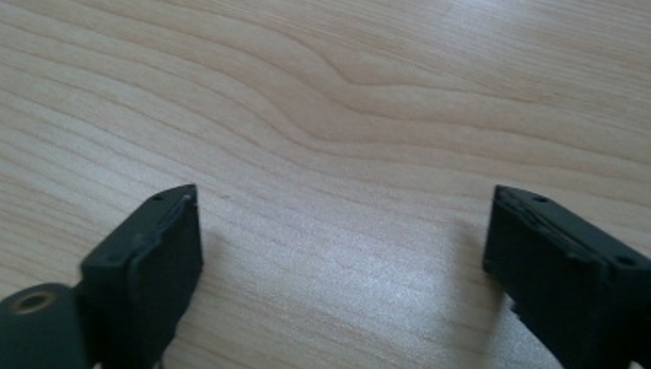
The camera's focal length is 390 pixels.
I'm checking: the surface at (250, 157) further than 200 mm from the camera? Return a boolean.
False
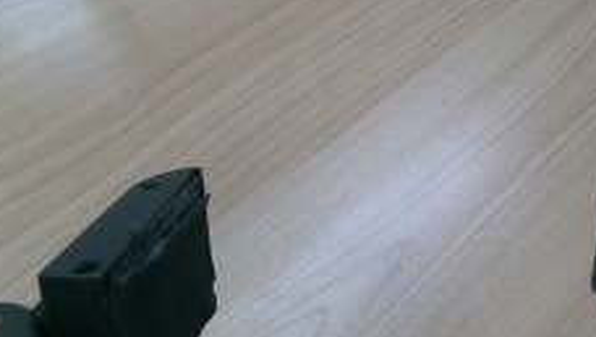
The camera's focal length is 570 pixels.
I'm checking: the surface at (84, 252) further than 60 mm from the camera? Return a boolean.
True
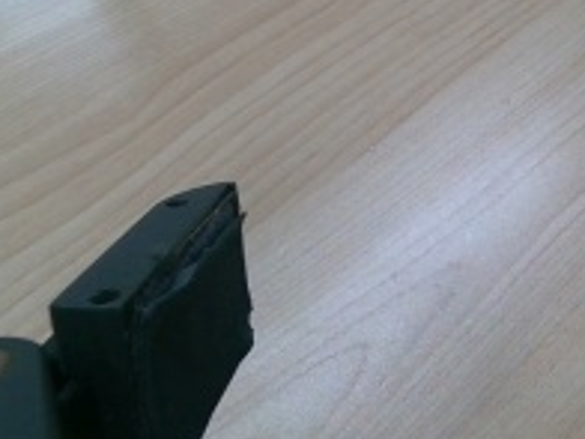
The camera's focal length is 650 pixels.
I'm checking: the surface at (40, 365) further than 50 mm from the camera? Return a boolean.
True
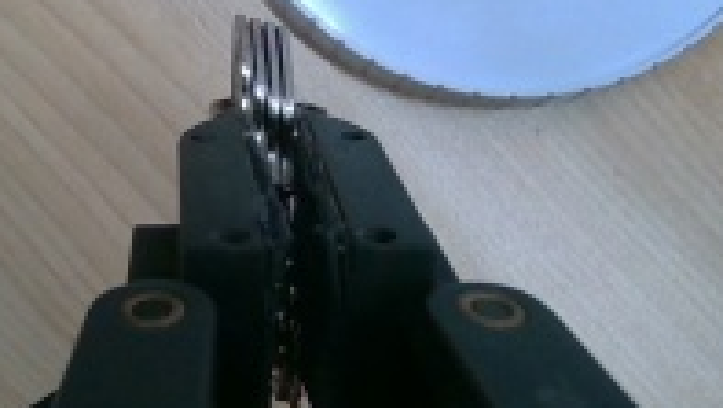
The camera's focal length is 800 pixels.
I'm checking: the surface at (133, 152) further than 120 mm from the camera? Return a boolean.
True
